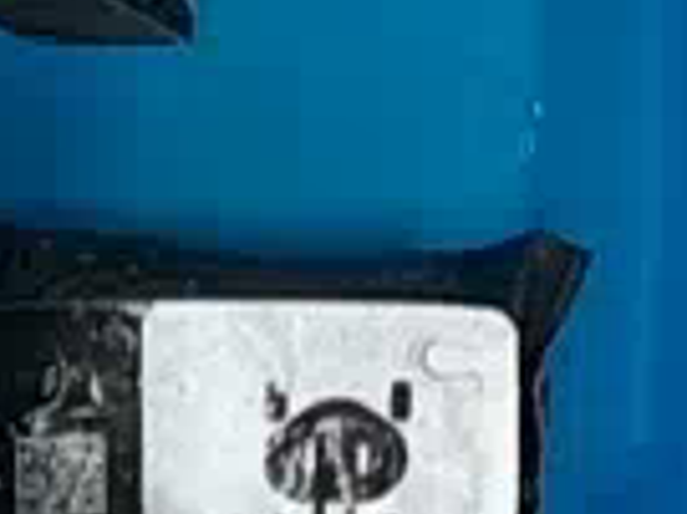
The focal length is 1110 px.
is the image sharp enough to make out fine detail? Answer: No, it's blurry and blocky, so fine detail is lost.
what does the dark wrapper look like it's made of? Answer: Plastic film, by the look of it
From the camera, how far is the point at 414,155? Answer: ~25 centimeters
Which of the point at 597,292 and the point at 73,424 is the camera farther from? Answer: the point at 597,292
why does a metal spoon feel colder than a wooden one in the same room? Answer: Metal conducts heat away from your hand faster than wood does.
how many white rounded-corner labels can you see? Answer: Just one
Which is at less depth: the black packet seen at 328,363 or the point at 267,99? Answer: the black packet seen at 328,363
More than 10 centimeters between the camera and the point at 521,119? Return a boolean. Answer: true
